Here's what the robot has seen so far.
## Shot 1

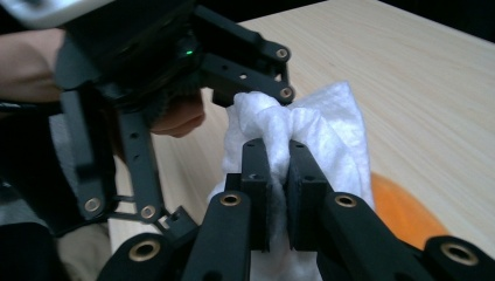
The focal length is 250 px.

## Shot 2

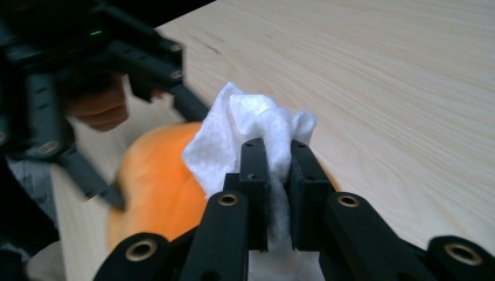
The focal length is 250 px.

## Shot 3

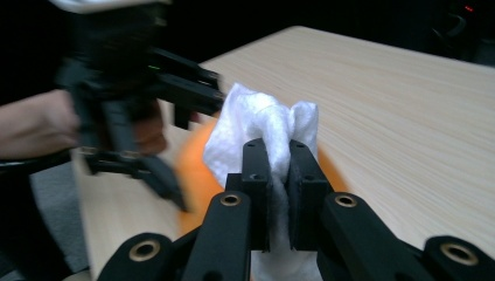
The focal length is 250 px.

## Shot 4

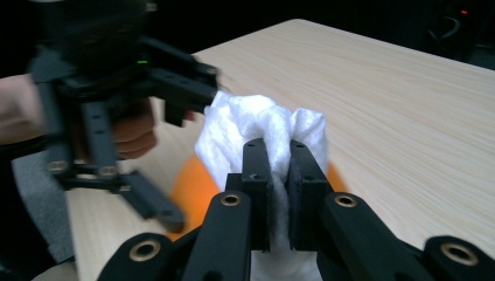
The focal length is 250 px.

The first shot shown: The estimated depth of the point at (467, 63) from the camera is 369 mm.
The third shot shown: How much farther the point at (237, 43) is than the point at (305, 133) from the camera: 606 mm.
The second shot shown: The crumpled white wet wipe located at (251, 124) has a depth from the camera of 102 mm.
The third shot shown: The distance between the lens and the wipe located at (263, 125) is 103 mm.
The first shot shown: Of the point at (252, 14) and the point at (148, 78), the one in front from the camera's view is the point at (148, 78).
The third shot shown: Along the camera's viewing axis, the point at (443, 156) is 277 mm out.
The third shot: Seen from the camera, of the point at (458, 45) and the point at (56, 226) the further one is the point at (458, 45).
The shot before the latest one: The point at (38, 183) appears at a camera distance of 1428 mm.
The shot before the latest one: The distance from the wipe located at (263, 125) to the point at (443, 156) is 274 mm.
